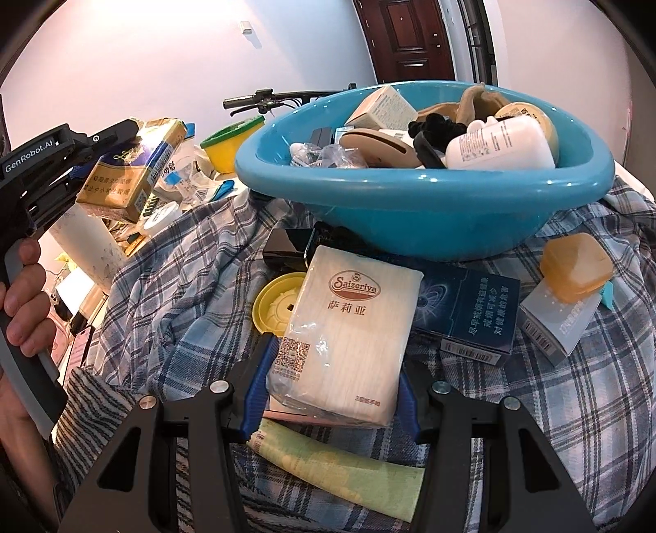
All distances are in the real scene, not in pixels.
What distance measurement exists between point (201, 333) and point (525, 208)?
0.683 ft

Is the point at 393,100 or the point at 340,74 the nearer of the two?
the point at 393,100

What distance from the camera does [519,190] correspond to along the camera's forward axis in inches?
2.65

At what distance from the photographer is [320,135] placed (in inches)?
9.03

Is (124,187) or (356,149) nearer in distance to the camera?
(124,187)

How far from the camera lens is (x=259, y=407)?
7.9cm

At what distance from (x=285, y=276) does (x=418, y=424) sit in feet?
0.499

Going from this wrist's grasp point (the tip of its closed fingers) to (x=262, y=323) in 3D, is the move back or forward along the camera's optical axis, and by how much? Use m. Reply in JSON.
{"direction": "forward", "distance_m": 0.044}

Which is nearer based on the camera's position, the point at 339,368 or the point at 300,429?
the point at 339,368

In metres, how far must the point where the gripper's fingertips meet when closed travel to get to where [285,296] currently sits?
0.072

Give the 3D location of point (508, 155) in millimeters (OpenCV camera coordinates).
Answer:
(86, -56, 87)

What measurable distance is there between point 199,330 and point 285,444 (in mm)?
111

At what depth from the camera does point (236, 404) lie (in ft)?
0.225

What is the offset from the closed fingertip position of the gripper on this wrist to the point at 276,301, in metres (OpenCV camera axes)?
(-0.039, -0.015, 0.060)

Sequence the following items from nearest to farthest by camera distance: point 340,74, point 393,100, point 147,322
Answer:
point 147,322, point 393,100, point 340,74

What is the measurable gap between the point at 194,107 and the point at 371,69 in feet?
10.621

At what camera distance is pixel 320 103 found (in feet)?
0.923

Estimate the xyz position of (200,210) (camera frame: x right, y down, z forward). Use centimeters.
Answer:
(-18.6, -9.3, 32.8)

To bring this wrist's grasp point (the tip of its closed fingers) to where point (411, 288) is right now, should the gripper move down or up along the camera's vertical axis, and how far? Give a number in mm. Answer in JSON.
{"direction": "up", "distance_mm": 30}

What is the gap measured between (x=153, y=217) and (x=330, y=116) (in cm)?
31.0

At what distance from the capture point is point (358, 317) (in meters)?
0.104

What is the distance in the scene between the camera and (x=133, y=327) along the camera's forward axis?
0.205 meters

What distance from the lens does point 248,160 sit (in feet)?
0.504

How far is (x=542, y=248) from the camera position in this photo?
15.4 centimetres

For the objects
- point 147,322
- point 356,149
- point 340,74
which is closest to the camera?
point 356,149

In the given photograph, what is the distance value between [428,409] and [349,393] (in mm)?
32

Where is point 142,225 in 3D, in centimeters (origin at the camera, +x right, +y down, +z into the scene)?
(-34.6, -9.1, 37.3)
